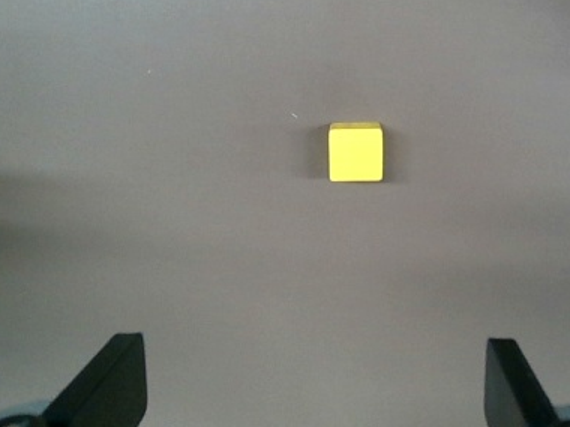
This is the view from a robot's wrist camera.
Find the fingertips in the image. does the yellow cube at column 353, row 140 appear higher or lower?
Higher.
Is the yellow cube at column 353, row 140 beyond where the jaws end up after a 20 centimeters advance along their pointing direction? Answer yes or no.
Yes.
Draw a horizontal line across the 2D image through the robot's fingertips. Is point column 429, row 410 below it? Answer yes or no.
Yes.
